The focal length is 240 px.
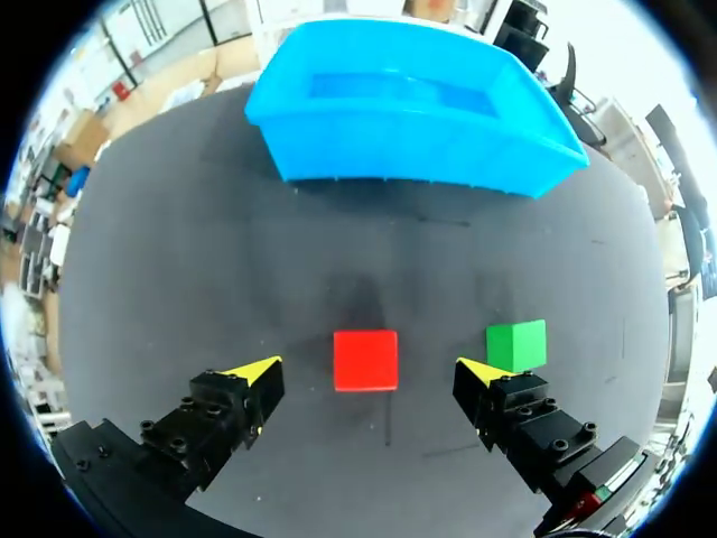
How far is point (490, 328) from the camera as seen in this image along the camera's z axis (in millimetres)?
139

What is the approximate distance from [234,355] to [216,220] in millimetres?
95

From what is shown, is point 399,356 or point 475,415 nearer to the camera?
point 475,415

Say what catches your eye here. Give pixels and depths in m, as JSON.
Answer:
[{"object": "small red cube", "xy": [365, 359], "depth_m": 0.106}]

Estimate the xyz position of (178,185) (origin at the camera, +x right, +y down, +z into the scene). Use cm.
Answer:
(-16.5, -7.7, 14.5)

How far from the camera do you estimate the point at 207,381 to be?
6.4 centimetres

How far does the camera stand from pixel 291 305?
136 mm

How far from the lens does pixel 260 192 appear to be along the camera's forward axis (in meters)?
0.150

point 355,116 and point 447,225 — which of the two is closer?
point 355,116

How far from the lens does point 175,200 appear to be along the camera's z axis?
14.2 cm

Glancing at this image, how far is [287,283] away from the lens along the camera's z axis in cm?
13.8

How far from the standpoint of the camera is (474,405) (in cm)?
7.4

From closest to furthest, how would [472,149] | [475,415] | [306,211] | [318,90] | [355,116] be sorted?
[475,415], [355,116], [472,149], [306,211], [318,90]

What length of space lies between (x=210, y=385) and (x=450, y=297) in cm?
13.8

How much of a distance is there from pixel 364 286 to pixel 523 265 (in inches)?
4.91

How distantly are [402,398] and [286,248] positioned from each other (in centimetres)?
11.8

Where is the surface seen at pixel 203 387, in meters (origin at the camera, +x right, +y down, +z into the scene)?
(-0.057, 0.039, 0.060)

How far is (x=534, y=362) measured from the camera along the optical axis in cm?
11.1
